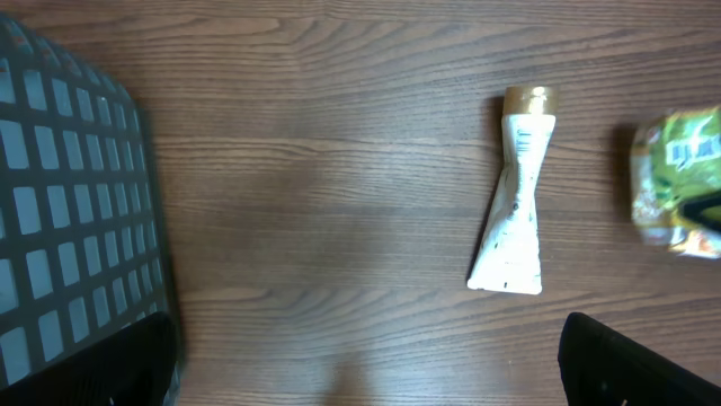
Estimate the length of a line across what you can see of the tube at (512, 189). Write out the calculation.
True size ≈ 20.6 cm
Edges: (504, 291), (521, 86)
Size in the image = sqrt((521 - 504)^2 + (291 - 86)^2) = 206 px
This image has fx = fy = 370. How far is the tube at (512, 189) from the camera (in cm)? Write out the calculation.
Depth = focal length * true size / size in the image = 370 * 20.6 / 206 = 37.0 cm
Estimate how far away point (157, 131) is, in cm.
38.7
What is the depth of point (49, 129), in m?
0.228
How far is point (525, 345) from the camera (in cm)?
40.8
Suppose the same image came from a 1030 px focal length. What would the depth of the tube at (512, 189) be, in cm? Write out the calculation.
Depth = focal length * true size / size in the image = 1030 * 20.6 / 206 = 103.0 cm
